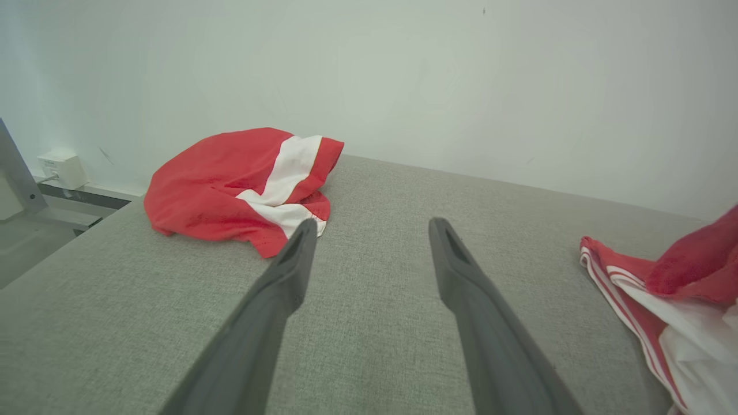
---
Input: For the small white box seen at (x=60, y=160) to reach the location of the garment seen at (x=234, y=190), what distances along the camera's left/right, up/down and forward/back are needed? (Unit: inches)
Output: 26.7in right, 4.9in down, 16.9in back
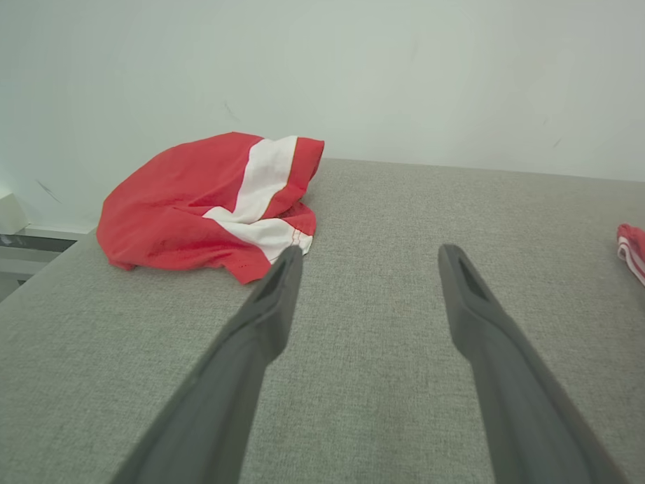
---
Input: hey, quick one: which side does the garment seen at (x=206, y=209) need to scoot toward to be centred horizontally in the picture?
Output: Right
